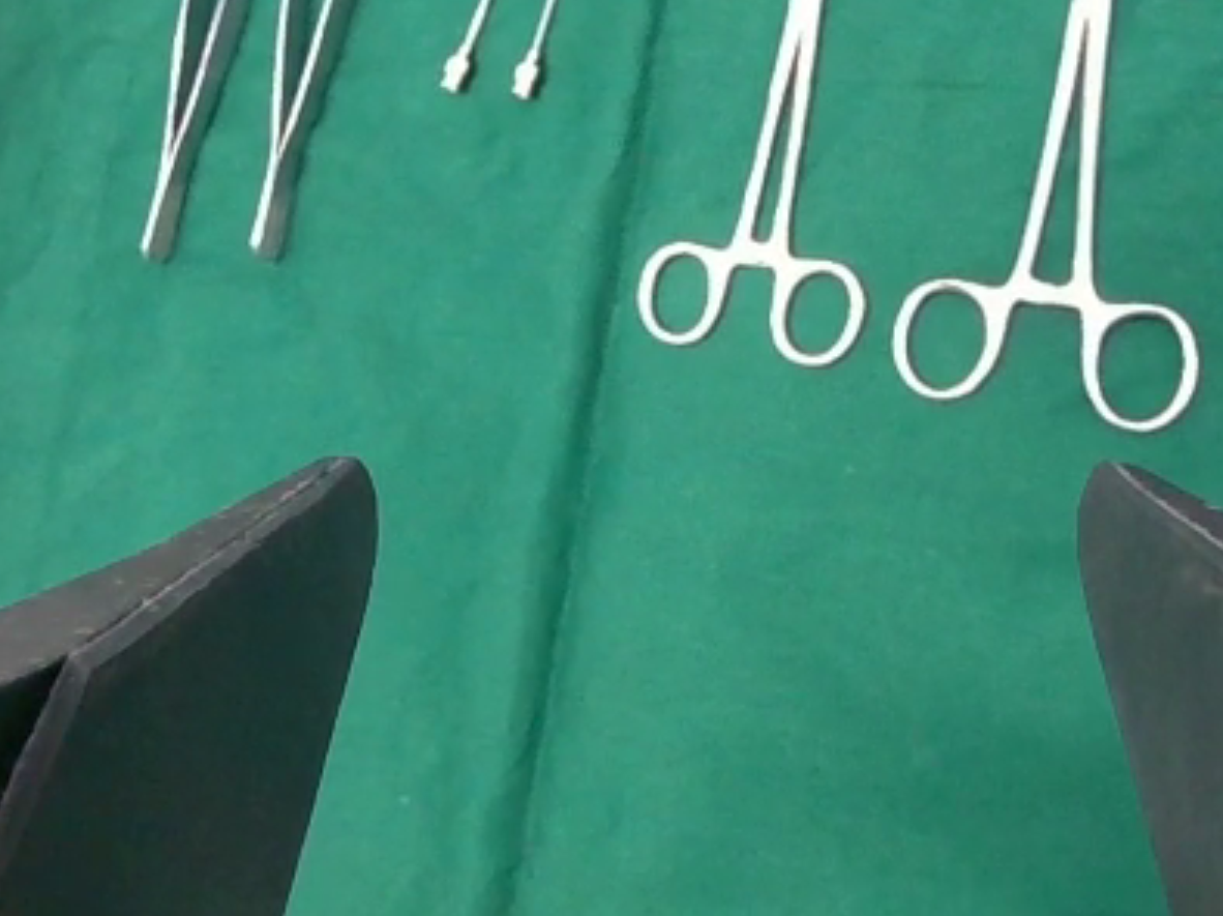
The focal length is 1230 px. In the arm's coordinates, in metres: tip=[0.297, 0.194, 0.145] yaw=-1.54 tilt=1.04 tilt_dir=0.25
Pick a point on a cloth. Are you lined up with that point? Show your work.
Cloth: at (727, 762)
Spot straight below the gripper: (925, 475)
Error right in the image ≈ -0.047 m
Error up in the image ≈ -0.069 m
Image right, in the arm's axes = (cos(yaw), sin(yaw)) = (cos(-1.54), sin(-1.54)) = (0.031, -1.000)
Image up, in the arm's axes = (-sin(yaw), cos(yaw)) = (1.000, 0.031)
Move = error right × image right + error up × image up = -0.047 × (0.031, -1.000) + (-0.069) × (1.000, 0.031) = (-0.070, 0.045) m
Goal = tip + move = (0.297, 0.194) + (-0.070, 0.045) = (0.227, 0.239) m
Distance to move = √((-0.070)² + 0.045²) = 0.083 m
Lined up (within 0.02 m)? 0.083 ≥ 0.02, so no
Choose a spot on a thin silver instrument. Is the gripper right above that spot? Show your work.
Thin silver instrument: at (1087, 32)
Spot straight below the gripper: (925, 475)
Error right in the image ≈ 0.040 m
Error up in the image ≈ 0.102 m
Image right, in the arm's axes = (cos(yaw), sin(yaw)) = (cos(-1.54), sin(-1.54)) = (0.031, -1.000)
Image up, in the arm's axes = (-sin(yaw), cos(yaw)) = (1.000, 0.031)
Move = error right × image right + error up × image up = 0.040 × (0.031, -1.000) + 0.102 × (1.000, 0.031) = (0.103, -0.037) m
Goal = tip + move = (0.297, 0.194) + (0.103, -0.037) = (0.400, 0.157) m
Distance to move = √(0.103² + (-0.037)²) = 0.109 m
Lined up (within 0.02 m)? 0.109 ≥ 0.02, so no
